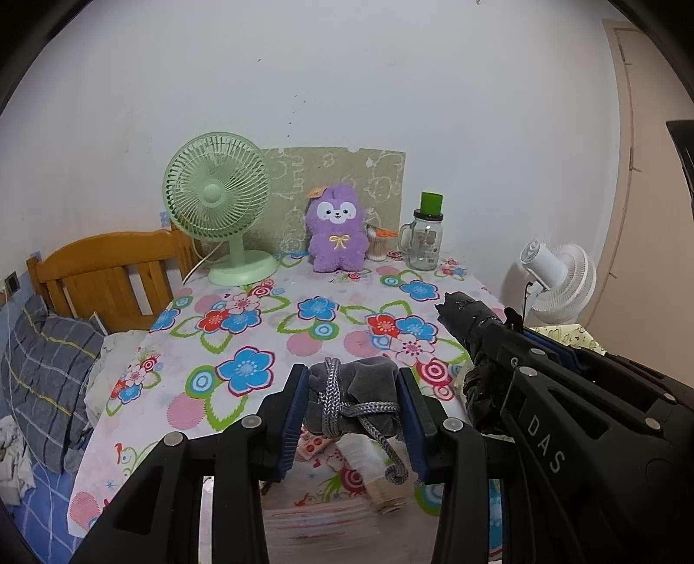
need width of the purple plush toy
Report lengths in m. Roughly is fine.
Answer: roughly 0.13 metres
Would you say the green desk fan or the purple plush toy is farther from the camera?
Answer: the purple plush toy
